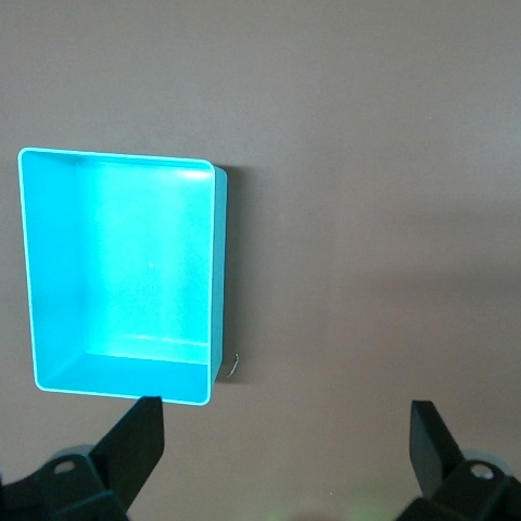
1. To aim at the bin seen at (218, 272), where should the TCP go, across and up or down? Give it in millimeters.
left by 123 mm, up by 14 mm
